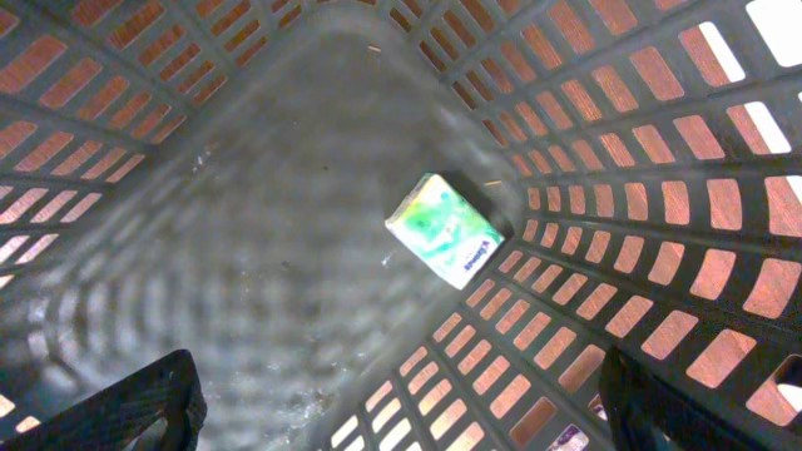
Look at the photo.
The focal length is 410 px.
Q1. How long is the green packet from one end to the other? (Unit: mm)
A1. Around 73 mm

Q2. Determine the physical width of the green packet. (Unit: mm)
A2. Around 51 mm

